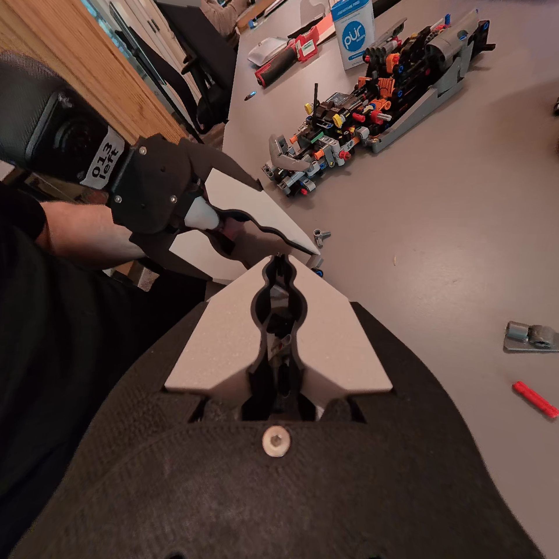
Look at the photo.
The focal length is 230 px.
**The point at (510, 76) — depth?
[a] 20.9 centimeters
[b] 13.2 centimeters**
[a]

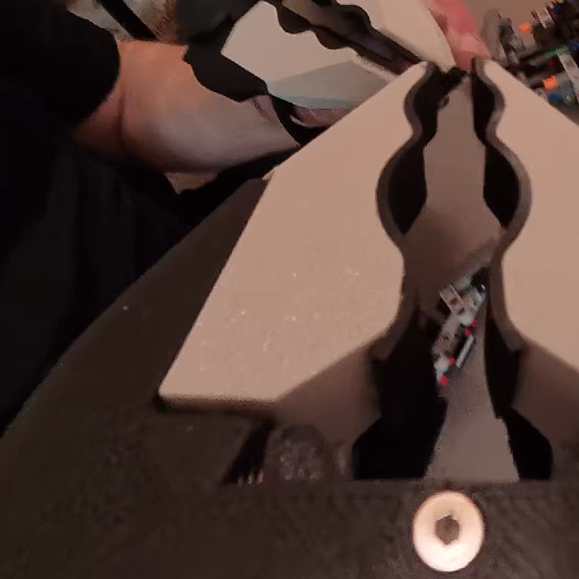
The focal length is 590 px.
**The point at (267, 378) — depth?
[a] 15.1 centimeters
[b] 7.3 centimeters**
[b]

